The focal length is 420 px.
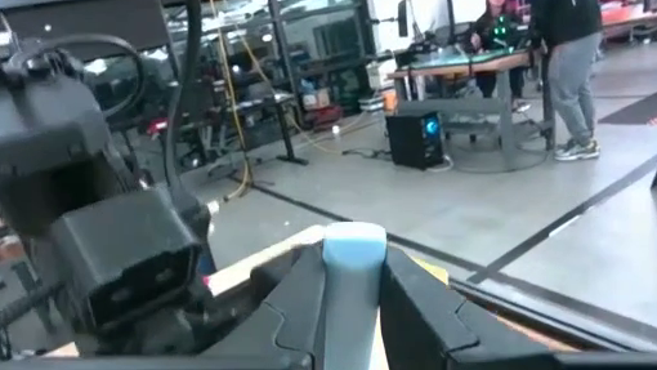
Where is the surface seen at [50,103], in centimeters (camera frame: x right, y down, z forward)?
(-12.8, -3.7, 19.0)

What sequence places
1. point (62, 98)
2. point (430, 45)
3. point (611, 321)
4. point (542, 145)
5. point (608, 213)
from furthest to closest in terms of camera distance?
point (430, 45) → point (542, 145) → point (608, 213) → point (611, 321) → point (62, 98)

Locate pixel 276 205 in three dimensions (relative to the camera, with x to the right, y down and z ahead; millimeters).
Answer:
(-466, 185, 3728)

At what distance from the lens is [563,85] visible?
9.700 feet

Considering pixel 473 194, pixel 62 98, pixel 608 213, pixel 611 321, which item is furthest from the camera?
pixel 473 194

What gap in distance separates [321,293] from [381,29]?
529.3cm

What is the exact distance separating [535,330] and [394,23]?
459.3cm

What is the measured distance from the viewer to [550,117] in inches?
136.48

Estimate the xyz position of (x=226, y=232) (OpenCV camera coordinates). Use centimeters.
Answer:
(-83.8, 39.0, 339.8)

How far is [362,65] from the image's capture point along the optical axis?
5404 millimetres

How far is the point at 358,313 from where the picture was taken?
0.339 feet

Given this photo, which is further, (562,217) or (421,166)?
(421,166)

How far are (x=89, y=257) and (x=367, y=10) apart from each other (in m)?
5.560

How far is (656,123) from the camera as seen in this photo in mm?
3457

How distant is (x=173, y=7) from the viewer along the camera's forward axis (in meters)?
4.256

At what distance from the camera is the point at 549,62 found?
118.01 inches

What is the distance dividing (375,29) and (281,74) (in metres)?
1.312

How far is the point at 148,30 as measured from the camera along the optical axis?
410.5cm

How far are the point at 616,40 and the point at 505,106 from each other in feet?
13.520

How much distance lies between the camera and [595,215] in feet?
7.773

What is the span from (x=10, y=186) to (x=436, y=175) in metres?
3.488

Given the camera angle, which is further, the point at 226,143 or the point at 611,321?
the point at 226,143

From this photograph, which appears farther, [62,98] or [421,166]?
[421,166]
